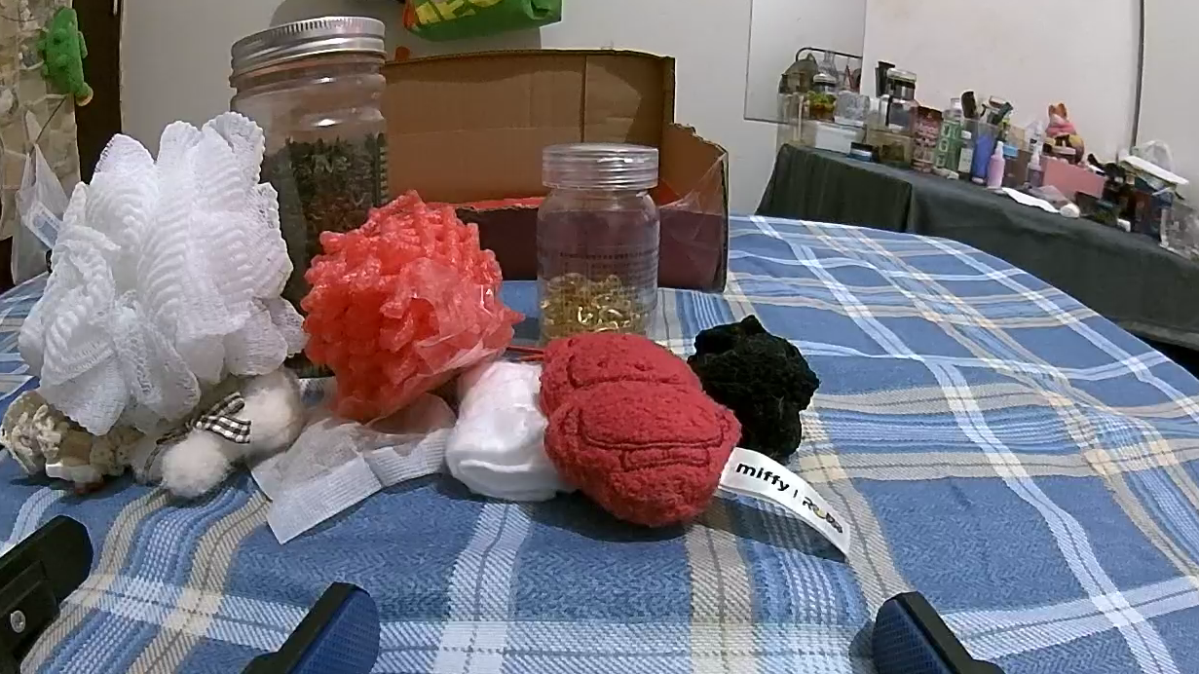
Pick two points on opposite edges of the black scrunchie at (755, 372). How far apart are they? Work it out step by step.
True size ≈ 3.9 cm
Edge pixels: (720, 325), (800, 438)
Size in the image = √((800 - 720)² + (438 - 325)²) = 138 px
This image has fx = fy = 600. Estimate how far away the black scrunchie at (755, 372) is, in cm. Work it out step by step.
Depth = focal length × true size / size in the image = 600 × 3.9 / 138 = 17.0 cm
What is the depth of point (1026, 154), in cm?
108.6
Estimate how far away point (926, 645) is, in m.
0.085
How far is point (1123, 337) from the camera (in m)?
0.263
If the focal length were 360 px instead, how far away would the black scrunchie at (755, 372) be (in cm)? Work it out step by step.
Depth = focal length × true size / size in the image = 360 × 3.9 / 138 = 10.2 cm
